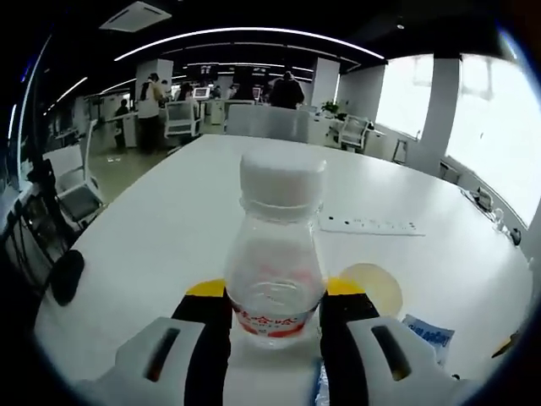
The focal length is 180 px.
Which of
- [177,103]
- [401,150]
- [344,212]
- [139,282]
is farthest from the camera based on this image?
[401,150]

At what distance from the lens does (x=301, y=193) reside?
6.0 cm

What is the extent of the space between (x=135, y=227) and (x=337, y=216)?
381 millimetres

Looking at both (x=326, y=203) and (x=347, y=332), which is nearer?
(x=347, y=332)

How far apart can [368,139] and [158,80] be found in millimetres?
3844

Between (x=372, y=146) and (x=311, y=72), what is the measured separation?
354.3 centimetres

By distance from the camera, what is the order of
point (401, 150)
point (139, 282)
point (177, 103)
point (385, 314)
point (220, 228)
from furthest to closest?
point (401, 150) > point (177, 103) > point (220, 228) > point (139, 282) > point (385, 314)

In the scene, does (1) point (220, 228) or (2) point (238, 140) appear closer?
(1) point (220, 228)

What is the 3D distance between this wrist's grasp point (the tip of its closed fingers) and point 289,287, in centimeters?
5.4

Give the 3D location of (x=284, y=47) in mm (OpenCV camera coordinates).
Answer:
(236, -4415, 3733)

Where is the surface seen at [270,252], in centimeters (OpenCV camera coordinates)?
(-0.2, 2.0, 6.9)

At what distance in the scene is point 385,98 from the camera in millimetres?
3072

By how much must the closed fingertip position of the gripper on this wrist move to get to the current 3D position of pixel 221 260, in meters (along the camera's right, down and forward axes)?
(-0.071, 0.028, 0.100)

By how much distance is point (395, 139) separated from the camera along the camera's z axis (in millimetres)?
2889

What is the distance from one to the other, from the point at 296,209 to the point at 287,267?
0.086 feet

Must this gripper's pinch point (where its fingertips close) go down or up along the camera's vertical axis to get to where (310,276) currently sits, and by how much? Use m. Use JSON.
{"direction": "up", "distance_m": 0.017}

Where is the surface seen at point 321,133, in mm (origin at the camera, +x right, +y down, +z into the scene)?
(779, -1170, 2851)

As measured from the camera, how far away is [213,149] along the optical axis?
0.597 metres

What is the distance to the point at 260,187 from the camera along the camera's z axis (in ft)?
0.200

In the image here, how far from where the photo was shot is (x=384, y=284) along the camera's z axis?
12.8 cm

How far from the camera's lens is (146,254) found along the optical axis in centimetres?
20.2

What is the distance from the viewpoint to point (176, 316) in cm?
6.1

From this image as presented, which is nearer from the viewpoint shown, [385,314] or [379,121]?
[385,314]

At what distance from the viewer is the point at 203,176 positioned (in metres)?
0.418

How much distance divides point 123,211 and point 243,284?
1.134 ft

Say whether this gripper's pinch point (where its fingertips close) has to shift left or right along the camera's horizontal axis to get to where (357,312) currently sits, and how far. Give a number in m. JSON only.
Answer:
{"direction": "right", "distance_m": 0.040}

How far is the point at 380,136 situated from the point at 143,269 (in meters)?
3.456
